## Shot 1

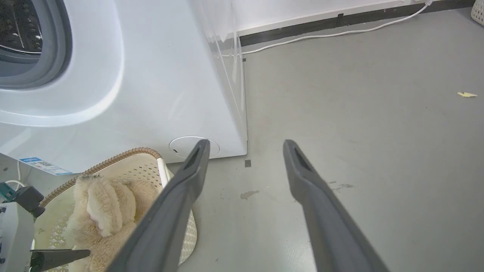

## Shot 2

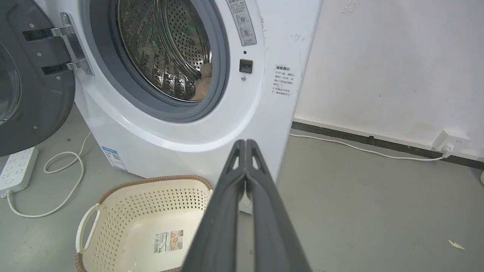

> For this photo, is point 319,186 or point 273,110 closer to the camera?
That's point 273,110.
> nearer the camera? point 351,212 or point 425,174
Point 351,212 is closest.
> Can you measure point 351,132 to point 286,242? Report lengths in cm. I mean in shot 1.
roughly 31.4cm
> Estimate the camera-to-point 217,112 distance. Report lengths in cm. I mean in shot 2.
40.1cm from the camera.
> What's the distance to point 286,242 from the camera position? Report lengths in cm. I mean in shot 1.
Maybe 36.7cm.
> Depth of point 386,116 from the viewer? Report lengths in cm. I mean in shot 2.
It's roughly 77.2cm from the lens.
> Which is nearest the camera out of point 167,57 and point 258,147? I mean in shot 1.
The nearer one is point 167,57.
